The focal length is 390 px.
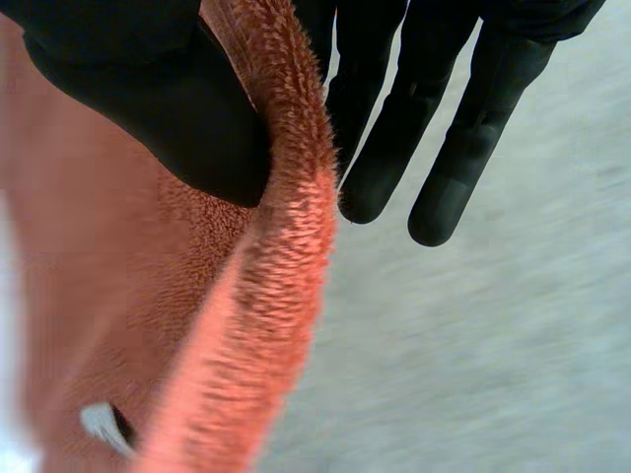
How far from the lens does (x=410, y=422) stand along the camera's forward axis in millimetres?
577

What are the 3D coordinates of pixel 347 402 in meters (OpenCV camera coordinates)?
(0.052, 0.250, 0.571)

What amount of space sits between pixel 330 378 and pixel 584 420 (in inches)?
15.70

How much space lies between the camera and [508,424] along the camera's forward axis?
0.585 m

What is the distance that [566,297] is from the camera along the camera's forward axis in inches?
23.00

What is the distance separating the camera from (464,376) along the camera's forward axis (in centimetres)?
58.0

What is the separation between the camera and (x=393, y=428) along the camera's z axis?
0.576 meters

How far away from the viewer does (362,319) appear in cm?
56.9

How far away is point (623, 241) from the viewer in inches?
23.08

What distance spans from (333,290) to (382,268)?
0.077 meters

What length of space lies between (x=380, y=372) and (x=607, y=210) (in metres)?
0.423

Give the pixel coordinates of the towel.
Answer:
(265, 316)

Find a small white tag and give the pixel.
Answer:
(104, 423)

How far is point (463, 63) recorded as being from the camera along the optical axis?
1.848 ft

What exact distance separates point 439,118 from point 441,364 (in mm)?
363

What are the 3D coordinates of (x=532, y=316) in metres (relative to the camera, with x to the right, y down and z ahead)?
(0.333, 0.126, 0.582)
